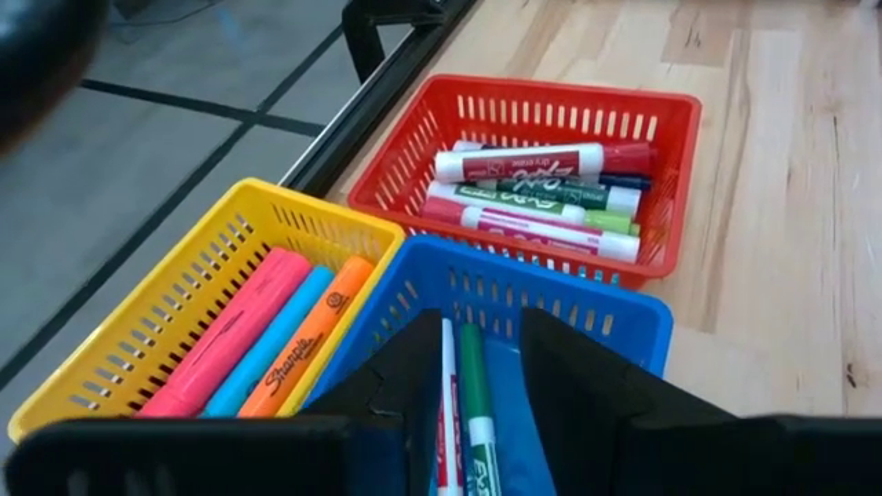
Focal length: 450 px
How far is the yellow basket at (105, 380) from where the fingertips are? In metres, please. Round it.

0.20 m.

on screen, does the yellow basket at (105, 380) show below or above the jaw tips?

Below.

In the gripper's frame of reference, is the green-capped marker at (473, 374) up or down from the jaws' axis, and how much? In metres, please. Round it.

Down: 0.07 m.

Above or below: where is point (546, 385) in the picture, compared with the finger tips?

Below.

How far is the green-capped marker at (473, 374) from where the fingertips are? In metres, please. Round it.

0.10 m.

